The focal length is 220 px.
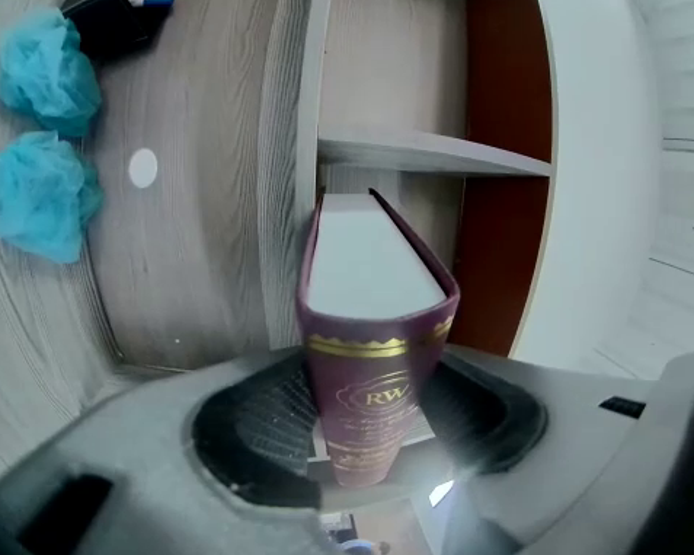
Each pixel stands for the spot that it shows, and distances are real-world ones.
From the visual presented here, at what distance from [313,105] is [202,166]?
0.192 m

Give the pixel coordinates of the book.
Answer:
[367, 289]

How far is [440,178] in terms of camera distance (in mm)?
251

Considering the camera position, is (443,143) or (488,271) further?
(488,271)

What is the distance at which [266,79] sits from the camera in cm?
16.7

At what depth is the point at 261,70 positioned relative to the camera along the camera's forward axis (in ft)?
0.565

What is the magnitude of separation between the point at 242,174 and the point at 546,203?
31.2 centimetres

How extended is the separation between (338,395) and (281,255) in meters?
0.193

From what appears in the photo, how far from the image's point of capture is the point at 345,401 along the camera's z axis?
72 millimetres

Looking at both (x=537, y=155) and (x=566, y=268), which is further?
(x=566, y=268)

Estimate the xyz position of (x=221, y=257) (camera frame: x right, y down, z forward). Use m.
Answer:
(-0.152, -0.021, 0.252)

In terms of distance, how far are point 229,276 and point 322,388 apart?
23.7 cm

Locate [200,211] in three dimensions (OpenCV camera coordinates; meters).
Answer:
(-0.175, -0.070, 0.229)

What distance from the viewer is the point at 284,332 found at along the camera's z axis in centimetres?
27.7

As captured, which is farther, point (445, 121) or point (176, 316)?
point (176, 316)

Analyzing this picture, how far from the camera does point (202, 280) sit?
0.260 meters

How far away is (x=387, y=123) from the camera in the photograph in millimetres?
222

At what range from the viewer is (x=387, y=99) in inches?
8.25
